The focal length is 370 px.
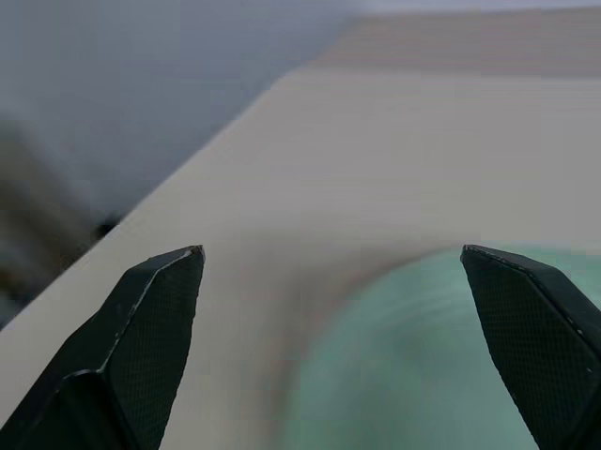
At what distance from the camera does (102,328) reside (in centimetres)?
6.2

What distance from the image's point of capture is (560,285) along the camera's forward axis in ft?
0.232

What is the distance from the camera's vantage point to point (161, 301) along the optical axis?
0.245ft

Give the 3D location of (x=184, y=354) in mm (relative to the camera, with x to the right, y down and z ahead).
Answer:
(-27, 30, 86)

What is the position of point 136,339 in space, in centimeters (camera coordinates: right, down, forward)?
(-2.9, 2.0, 6.4)

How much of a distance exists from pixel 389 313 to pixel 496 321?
3.48 inches

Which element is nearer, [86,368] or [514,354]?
[86,368]

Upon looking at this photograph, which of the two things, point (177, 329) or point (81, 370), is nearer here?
point (81, 370)

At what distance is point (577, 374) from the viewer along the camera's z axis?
0.060 meters

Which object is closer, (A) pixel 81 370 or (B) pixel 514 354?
(A) pixel 81 370

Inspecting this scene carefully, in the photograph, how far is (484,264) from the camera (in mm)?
90

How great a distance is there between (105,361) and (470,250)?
87mm

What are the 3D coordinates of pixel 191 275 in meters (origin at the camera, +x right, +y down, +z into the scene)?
(-0.027, 0.012, 0.092)

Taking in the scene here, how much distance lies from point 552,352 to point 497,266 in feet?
0.074

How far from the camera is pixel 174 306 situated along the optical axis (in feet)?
0.265

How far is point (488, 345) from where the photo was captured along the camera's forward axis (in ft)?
0.292

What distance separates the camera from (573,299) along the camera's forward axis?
0.067 metres

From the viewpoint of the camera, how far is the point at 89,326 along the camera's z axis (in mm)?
63
